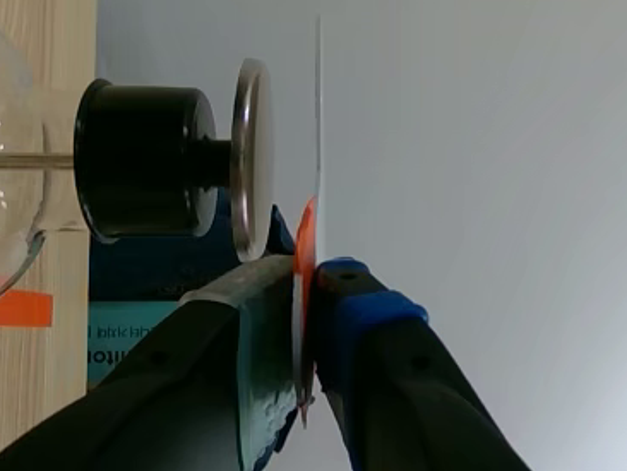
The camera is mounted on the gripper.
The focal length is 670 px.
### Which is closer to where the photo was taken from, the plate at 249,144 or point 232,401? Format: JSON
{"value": "point 232,401"}

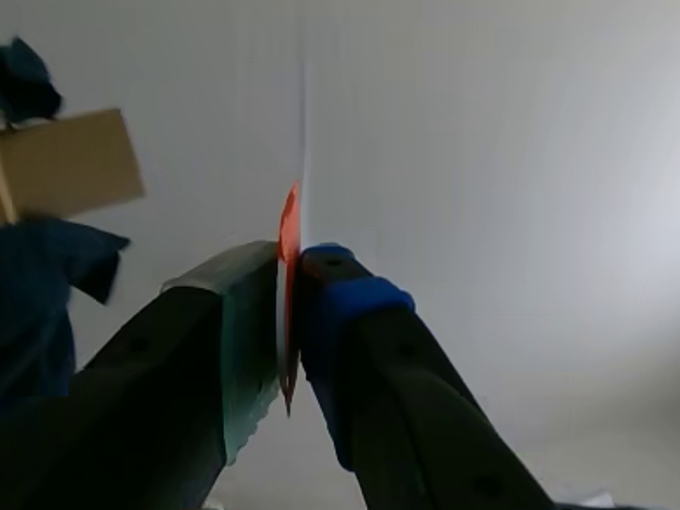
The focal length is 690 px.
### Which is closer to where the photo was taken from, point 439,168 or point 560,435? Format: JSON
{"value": "point 439,168"}

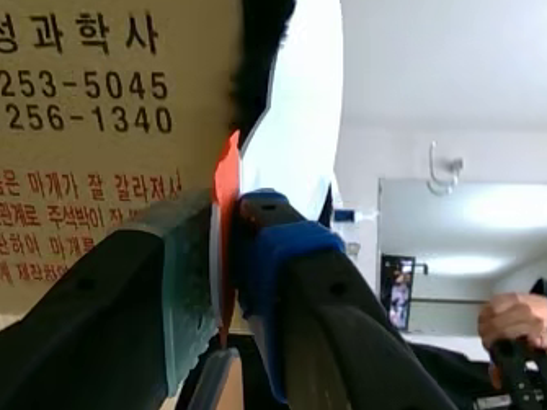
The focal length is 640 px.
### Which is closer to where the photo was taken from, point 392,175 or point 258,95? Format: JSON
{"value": "point 258,95"}

